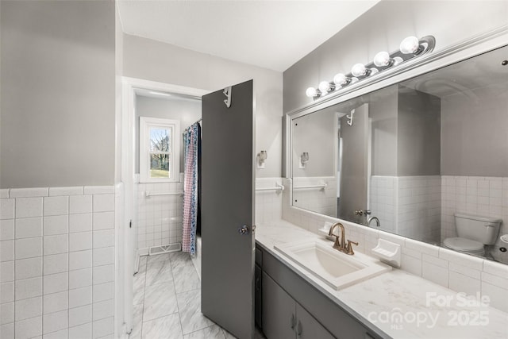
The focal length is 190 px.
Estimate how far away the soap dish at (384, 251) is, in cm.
118.4
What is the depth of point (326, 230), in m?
1.64
